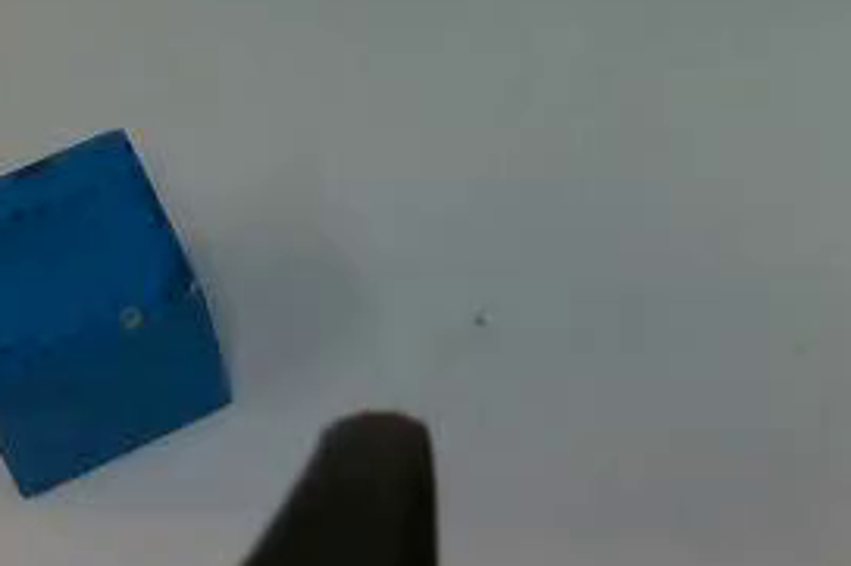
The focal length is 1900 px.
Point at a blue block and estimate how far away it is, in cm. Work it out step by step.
Position in the image: (67, 308)
Endpoints: (13, 168), (132, 447)
Size in the image = √((132 − 13)² + (447 − 168)²) = 303 px
Actual size ≈ 6.8 cm
Depth = focal length × actual size / size in the image = 1900 × 6.8 / 303 = 42.6 cm
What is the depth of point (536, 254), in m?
0.462
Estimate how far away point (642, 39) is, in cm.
50.4
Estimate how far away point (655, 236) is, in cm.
46.4
